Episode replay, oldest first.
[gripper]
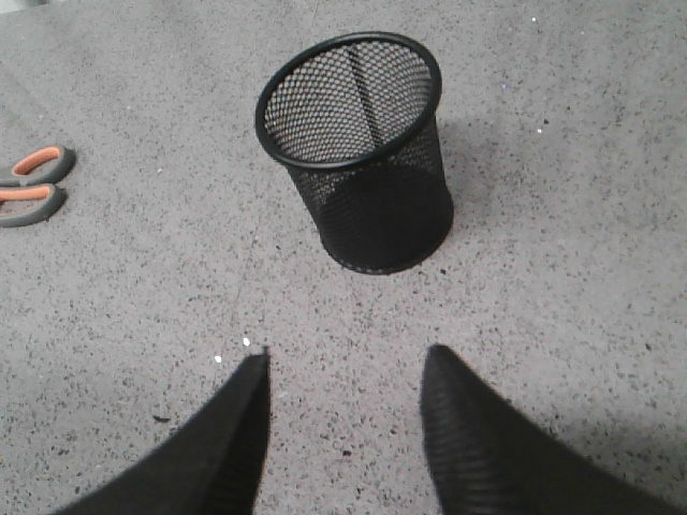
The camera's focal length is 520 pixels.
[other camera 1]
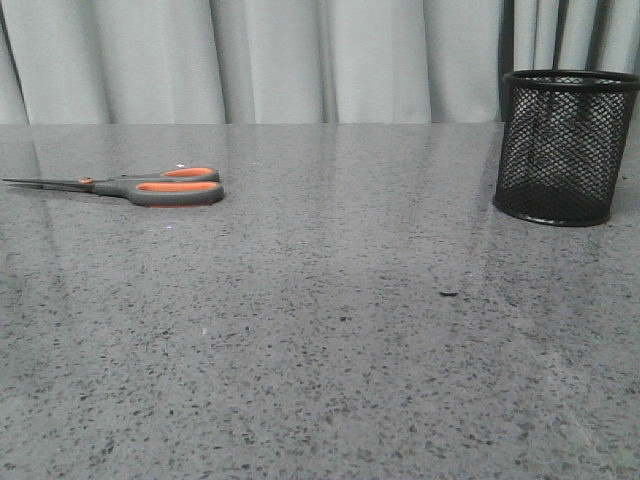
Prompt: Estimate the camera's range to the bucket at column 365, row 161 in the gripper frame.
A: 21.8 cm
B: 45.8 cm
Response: A

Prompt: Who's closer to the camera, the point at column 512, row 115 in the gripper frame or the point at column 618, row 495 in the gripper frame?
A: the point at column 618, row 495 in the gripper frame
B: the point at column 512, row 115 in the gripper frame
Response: A

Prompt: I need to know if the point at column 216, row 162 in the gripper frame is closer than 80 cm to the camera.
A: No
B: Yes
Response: B

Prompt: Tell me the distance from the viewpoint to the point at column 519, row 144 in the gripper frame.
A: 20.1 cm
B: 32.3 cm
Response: B

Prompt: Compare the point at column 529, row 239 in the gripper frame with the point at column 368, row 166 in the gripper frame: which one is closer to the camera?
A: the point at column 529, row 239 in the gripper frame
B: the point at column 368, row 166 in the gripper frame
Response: B

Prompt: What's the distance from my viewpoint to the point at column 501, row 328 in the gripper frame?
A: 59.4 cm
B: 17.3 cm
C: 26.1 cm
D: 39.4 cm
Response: C

